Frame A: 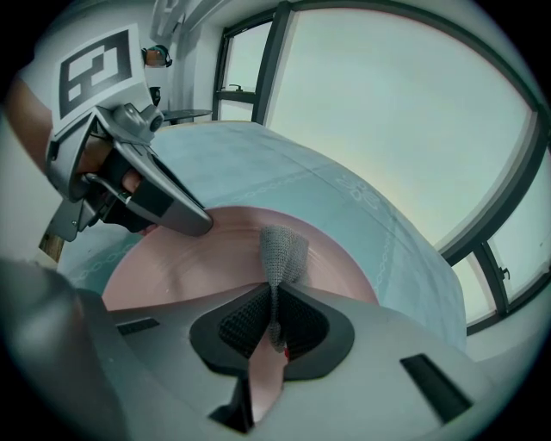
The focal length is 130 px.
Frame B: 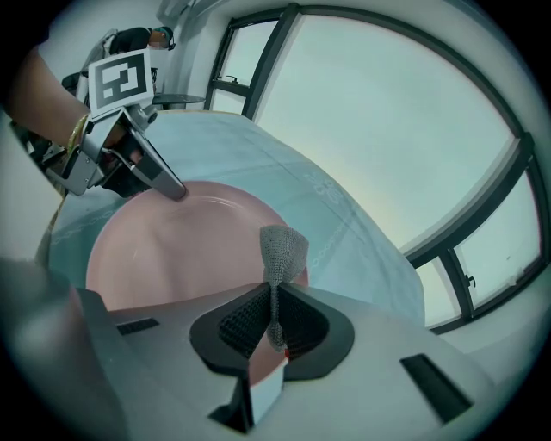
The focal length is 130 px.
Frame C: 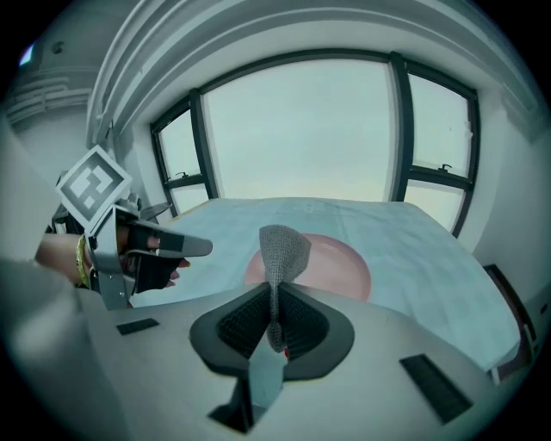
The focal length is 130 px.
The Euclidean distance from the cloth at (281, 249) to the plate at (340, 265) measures 22.5 cm.
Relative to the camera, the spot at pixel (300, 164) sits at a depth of 96.0 cm.
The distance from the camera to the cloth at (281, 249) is 11.3 cm.
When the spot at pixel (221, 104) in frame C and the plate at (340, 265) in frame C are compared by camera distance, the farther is the spot at pixel (221, 104) in frame C.
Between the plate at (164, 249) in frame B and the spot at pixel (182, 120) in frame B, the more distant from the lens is the spot at pixel (182, 120) in frame B.
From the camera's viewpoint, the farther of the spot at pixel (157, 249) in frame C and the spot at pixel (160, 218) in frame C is the spot at pixel (160, 218) in frame C.
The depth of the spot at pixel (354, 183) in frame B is 72.3 cm.
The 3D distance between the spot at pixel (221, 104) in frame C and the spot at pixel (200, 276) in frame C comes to 136.3 cm.
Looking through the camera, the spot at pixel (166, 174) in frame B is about 12.4 cm away.
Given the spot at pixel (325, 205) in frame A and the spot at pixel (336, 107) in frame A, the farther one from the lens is the spot at pixel (336, 107) in frame A.
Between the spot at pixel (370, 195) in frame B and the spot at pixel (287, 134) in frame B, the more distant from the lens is the spot at pixel (287, 134) in frame B.
